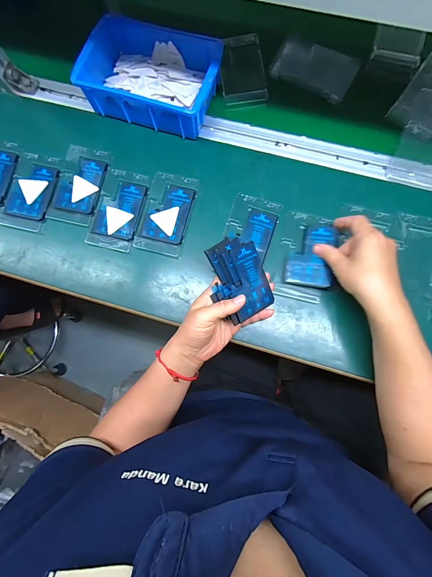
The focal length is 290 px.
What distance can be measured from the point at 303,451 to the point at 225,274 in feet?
0.70

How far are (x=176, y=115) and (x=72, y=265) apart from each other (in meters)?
0.27

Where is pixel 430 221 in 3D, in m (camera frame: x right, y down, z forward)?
(0.310, -0.096, 0.415)

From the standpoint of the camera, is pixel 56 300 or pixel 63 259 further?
pixel 56 300

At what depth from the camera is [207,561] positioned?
171mm

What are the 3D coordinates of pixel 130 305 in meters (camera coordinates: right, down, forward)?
(-0.128, 0.025, 0.428)

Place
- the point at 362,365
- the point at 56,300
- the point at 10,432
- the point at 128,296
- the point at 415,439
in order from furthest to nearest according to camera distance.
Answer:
the point at 56,300 > the point at 10,432 > the point at 128,296 > the point at 362,365 > the point at 415,439

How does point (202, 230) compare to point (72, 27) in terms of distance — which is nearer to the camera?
point (202, 230)

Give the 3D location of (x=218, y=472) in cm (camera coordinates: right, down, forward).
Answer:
(0.2, 15.7, 24.4)

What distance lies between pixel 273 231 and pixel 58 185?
34.7cm

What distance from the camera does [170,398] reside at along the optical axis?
0.38 meters

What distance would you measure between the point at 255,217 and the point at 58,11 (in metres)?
0.66

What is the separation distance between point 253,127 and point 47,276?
1.329ft

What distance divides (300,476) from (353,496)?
1.67 inches

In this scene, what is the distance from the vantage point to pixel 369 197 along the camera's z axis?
1.417 ft

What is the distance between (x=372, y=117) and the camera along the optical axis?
45.5 cm

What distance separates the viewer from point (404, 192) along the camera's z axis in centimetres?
43.8

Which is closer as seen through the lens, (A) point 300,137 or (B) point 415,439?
(B) point 415,439

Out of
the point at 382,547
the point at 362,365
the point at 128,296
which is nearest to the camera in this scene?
the point at 382,547

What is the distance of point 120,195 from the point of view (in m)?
0.45

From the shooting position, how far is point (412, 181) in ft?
1.42

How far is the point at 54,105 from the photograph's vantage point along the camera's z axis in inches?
19.33

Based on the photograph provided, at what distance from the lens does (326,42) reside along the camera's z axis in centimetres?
46.6
